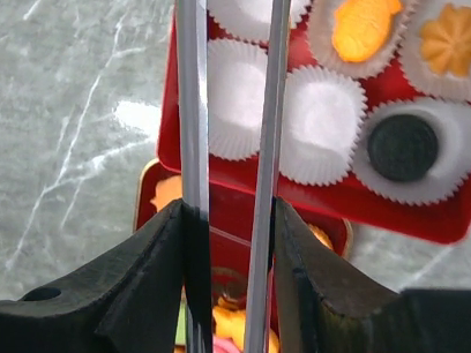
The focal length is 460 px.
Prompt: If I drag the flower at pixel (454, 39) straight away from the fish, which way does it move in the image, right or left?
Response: Right

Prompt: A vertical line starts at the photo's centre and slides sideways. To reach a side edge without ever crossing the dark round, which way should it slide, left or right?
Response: Left

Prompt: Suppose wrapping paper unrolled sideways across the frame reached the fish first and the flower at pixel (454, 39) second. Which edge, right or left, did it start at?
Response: Left

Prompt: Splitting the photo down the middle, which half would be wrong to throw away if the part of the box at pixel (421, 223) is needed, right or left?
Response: Right

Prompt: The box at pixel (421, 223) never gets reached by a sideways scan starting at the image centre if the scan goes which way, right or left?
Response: Left

